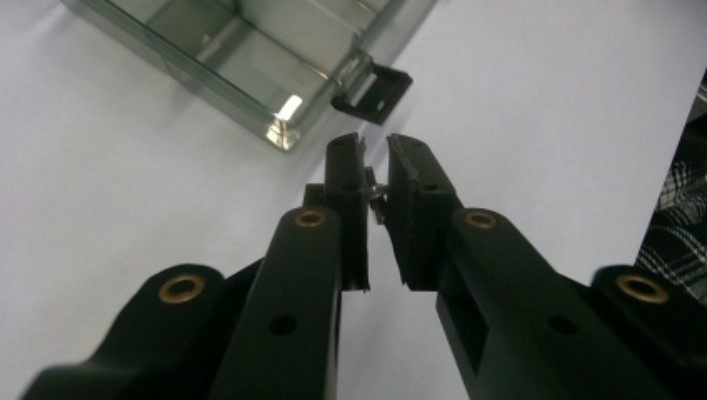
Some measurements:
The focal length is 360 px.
**Question:** Give me the depth of the black latch at <374, 94>.
**Answer:** About 153 millimetres from the camera.

**Question:** please estimate depth for the surface at <507, 200>
**Answer:** Approximately 190 millimetres.

**Question:** I need to know: is the surface at <592, 224> nearer the camera than the surface at <75, 47> is? Write 1 for yes and 0 for no.
**Answer:** 0

**Question:** Under 500 millimetres from the camera, the surface at <677, 122>? Write 1 for yes and 0 for no.
**Answer:** 1

